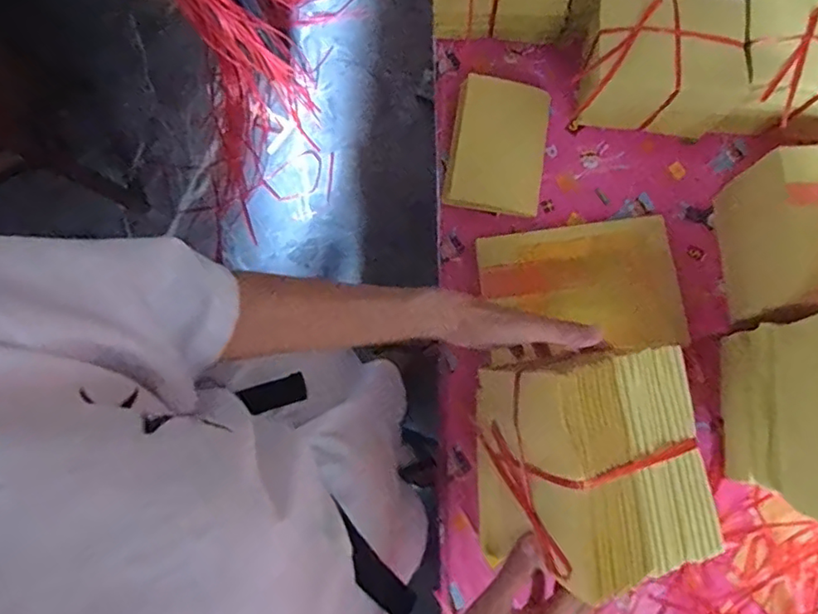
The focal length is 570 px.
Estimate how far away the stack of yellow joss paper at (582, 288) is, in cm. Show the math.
Opposite edges: (481, 295), (675, 270)
True size ≈ 23.4 cm
Size in pixels = √((675 - 481)² + (295 - 270)²) = 196 px
Depth = focal length × true size / size in pixels = 570 × 23.4 / 196 = 68.1 cm
